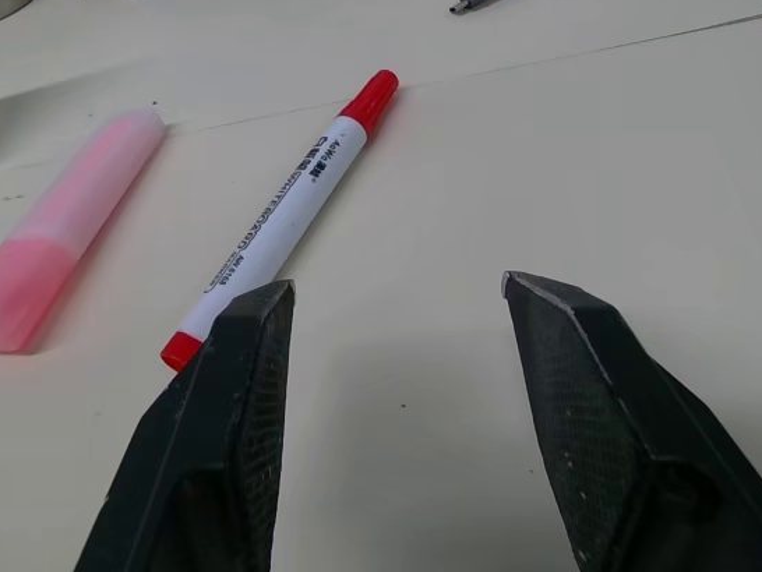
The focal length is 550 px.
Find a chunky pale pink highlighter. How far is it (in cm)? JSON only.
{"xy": [50, 232], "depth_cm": 19.7}
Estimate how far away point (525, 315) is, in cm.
9.4
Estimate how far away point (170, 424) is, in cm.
6.4
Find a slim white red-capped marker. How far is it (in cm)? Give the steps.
Location: (284, 218)
Edge pixels: (265, 208), (302, 235)
Apparent size = √((302 - 265)² + (235 - 208)²) = 46 px
True size ≈ 1.5 cm
Depth = focal length × true size / apparent size = 550 × 1.5 / 46 = 17.9 cm
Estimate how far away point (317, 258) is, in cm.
17.7
